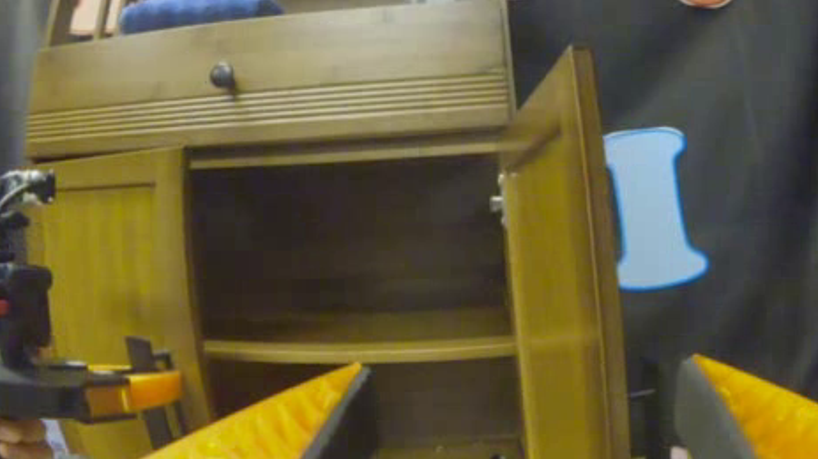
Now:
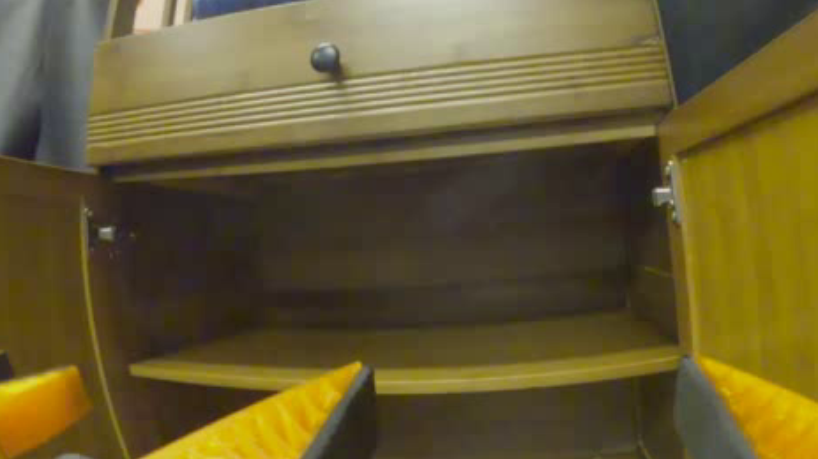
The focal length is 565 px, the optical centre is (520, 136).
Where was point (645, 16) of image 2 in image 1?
[494, 48]
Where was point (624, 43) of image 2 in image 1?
[472, 71]
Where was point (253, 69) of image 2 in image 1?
[166, 81]
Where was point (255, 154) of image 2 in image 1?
[163, 155]
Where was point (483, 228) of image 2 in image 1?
[369, 227]
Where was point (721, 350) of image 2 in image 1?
[534, 337]
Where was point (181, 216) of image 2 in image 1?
hidden
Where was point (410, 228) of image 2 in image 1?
[305, 225]
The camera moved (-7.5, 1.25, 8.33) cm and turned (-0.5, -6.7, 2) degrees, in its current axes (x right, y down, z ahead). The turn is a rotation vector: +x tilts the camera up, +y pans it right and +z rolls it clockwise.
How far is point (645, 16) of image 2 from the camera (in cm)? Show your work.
In image 1: (494, 48)
Lens distortion: too large to triangulate
Depth ≈ 48.7 cm
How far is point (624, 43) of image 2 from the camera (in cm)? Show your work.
In image 1: (472, 71)
Lens distortion: too large to triangulate
Depth ≈ 47.9 cm
